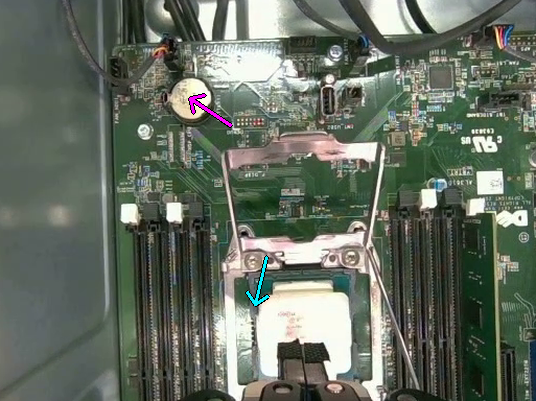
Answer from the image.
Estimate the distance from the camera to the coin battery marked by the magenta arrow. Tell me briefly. 19.8 centimeters.
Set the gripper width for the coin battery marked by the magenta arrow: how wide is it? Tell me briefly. Best guess: 2.2 centimeters.
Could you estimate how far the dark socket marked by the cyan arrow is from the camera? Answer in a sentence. Its depth is about 19.9 centimeters.
